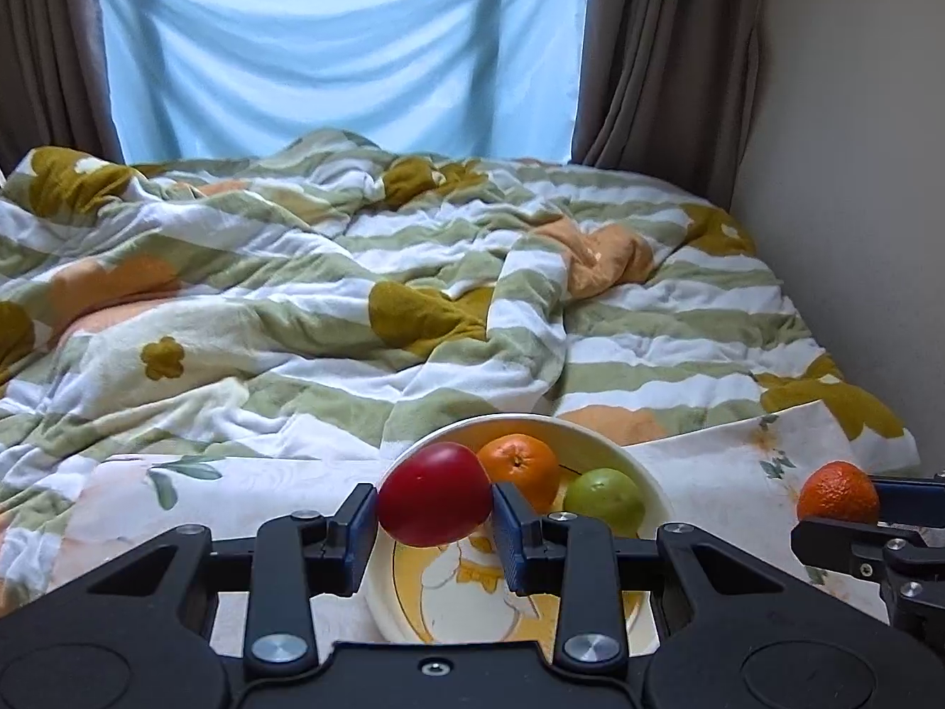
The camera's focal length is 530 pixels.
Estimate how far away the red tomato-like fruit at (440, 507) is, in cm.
14.4
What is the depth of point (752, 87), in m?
0.97
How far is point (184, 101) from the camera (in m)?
1.20
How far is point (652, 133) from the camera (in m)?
1.20
